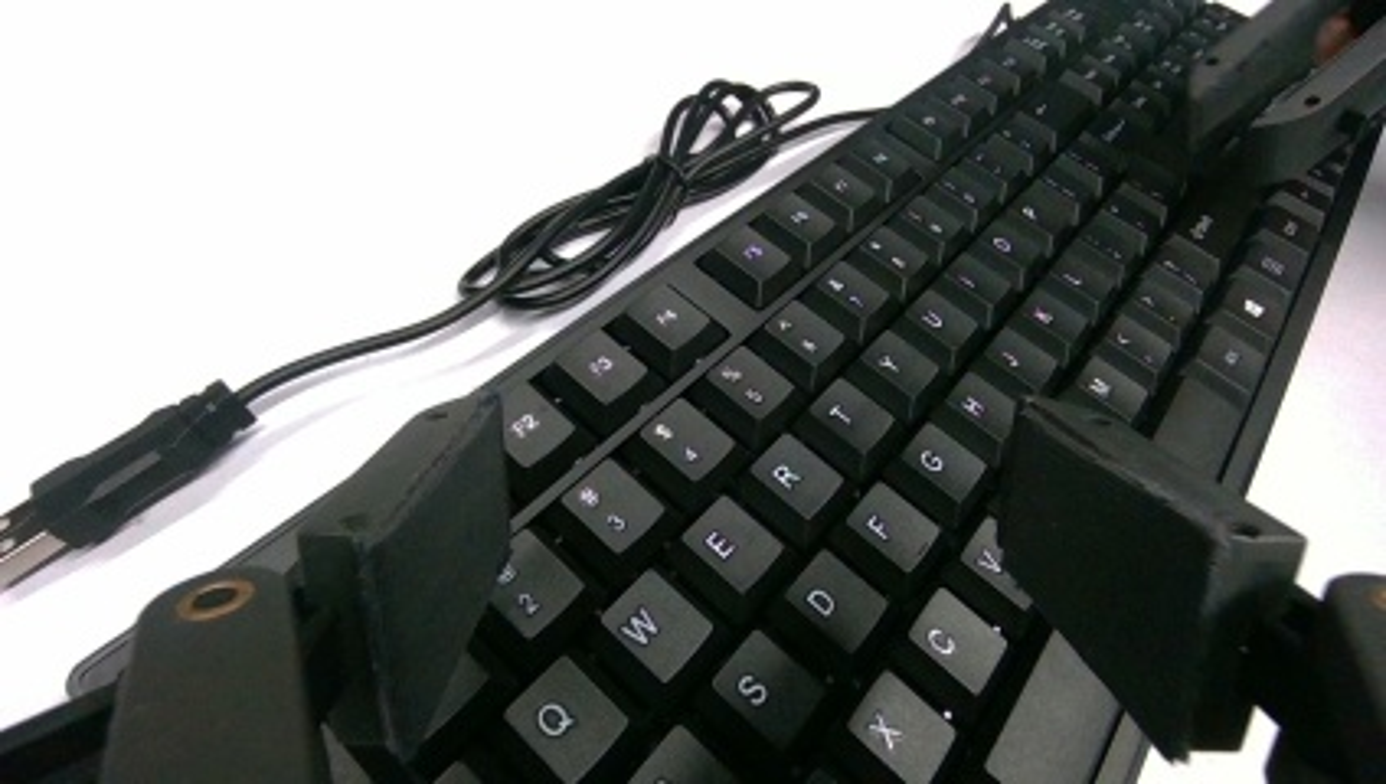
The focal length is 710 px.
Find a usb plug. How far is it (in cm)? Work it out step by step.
Location: (102, 485)
Edges: (97, 451), (133, 514)
Size in pixels = √((133 − 97)² + (514 − 451)²) = 73 px
Real size ≈ 1.3 cm
Distance = focal length × real size ÷ size in pixels = 710 × 1.3 ÷ 73 = 12.6 cm
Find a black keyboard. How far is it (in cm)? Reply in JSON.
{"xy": [763, 622], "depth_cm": 11.8}
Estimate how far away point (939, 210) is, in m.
0.184
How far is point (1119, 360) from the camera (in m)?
0.164
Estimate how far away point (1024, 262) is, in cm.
17.8
